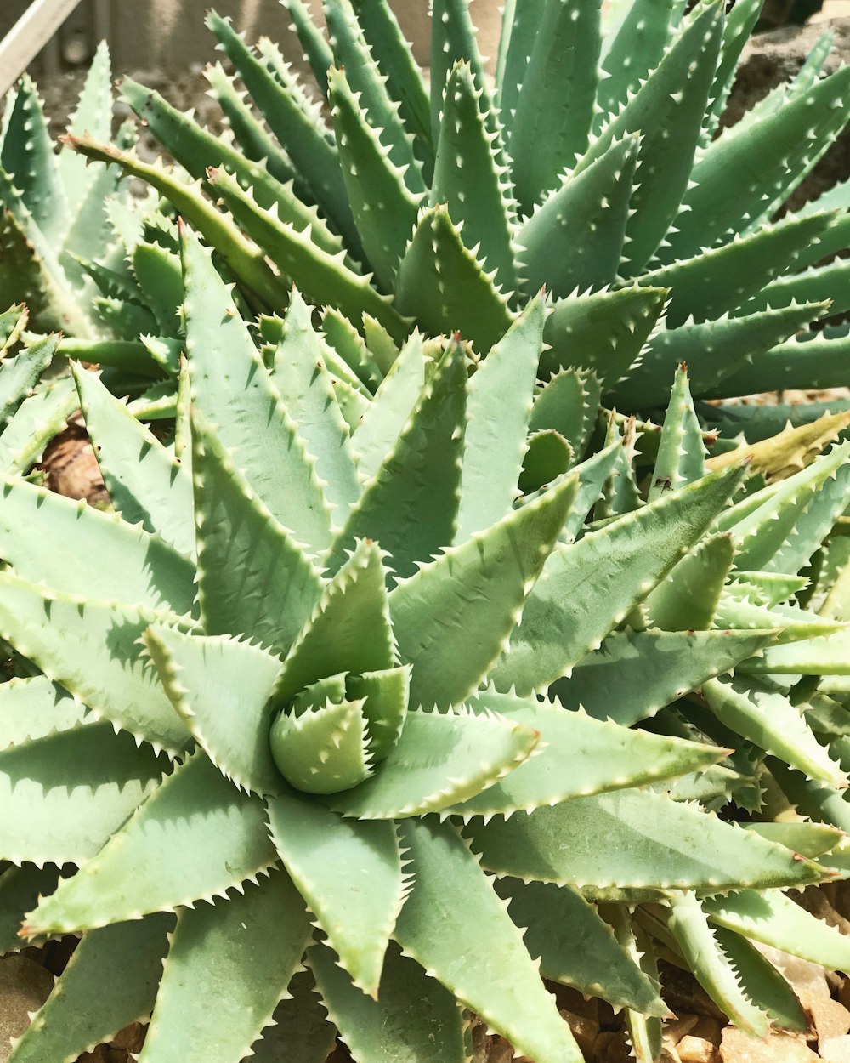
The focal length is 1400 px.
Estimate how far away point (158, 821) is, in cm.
52.1
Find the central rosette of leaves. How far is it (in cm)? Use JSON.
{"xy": [343, 697], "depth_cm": 54.1}
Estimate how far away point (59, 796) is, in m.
0.548
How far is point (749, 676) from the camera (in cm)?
71.1
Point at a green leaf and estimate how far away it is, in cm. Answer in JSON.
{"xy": [636, 847], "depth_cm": 57.1}
